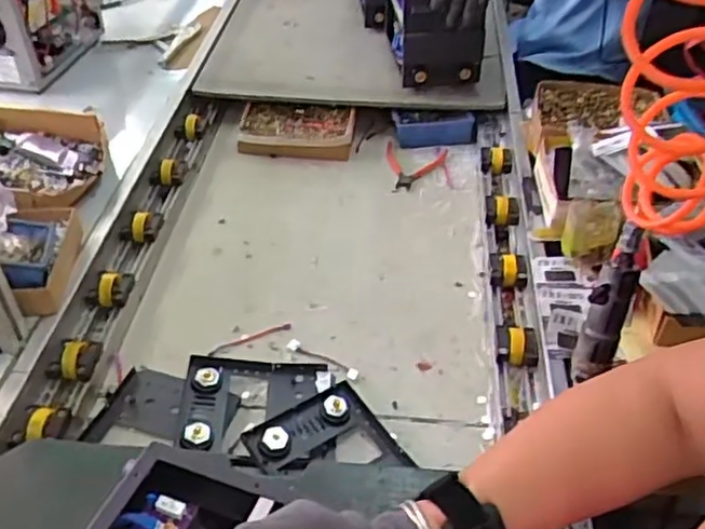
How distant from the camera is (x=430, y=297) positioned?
103.6cm

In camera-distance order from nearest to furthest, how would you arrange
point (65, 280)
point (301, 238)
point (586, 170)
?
point (65, 280) < point (586, 170) < point (301, 238)

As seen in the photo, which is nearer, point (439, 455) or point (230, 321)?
point (439, 455)

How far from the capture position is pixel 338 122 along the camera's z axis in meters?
1.331

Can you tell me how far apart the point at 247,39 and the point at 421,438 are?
0.991 meters

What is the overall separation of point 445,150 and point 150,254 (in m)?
0.583

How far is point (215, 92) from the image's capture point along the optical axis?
4.416ft

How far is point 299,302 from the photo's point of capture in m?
1.026

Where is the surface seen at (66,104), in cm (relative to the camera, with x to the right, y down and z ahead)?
(-53.1, -29.8, 130.9)

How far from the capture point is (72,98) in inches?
51.62

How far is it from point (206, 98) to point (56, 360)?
65.3 cm

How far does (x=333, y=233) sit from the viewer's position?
1.154 metres

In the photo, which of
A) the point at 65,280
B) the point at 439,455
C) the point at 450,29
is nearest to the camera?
the point at 439,455

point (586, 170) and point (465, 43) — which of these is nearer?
point (586, 170)

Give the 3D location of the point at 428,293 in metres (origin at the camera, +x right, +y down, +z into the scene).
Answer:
(0.112, 0.042, 1.043)

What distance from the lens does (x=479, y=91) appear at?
1.376 meters

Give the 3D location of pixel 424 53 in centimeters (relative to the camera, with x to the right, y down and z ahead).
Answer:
(13.5, -39.3, 131.2)

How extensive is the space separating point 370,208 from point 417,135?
22.9cm

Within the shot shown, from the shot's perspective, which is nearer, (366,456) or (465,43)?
(366,456)

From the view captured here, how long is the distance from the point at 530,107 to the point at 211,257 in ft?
2.155

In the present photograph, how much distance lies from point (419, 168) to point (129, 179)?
0.503 m

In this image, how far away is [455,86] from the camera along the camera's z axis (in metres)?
1.362

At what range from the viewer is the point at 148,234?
106.1cm
